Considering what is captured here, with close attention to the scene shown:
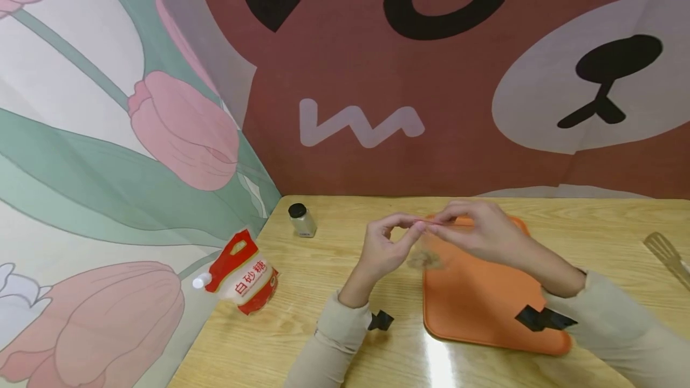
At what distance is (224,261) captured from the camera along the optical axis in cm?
45.2

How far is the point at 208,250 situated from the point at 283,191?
32.1 cm

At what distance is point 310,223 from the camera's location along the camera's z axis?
0.65m

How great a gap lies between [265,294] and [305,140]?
1.303 feet

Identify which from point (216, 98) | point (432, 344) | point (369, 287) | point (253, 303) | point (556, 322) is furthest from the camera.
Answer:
point (216, 98)

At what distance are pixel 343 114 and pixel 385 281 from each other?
1.345 ft

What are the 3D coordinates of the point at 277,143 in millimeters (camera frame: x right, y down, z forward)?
(-177, -147, 664)

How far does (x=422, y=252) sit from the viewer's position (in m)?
0.44

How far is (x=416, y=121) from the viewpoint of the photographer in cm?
54.2

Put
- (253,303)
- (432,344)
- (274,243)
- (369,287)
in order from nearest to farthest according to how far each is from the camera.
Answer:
(369,287), (432,344), (253,303), (274,243)

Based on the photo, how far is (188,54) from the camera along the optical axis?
49.4cm

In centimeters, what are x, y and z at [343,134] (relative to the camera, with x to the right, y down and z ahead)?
(-0.4, -15.4, 59.3)

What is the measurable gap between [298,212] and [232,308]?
0.28m

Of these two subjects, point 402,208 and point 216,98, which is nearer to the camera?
point 216,98

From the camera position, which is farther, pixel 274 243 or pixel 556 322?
pixel 274 243

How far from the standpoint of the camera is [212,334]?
1.721 feet

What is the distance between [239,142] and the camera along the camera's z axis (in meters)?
0.64

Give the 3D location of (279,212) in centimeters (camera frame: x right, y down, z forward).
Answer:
(-20.1, 6.2, 78.4)

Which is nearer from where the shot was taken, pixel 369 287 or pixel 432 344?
pixel 369 287

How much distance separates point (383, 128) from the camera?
563 millimetres

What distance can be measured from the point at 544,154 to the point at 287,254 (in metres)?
0.63

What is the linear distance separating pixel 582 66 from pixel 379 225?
1.472ft

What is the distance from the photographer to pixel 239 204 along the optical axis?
647 mm
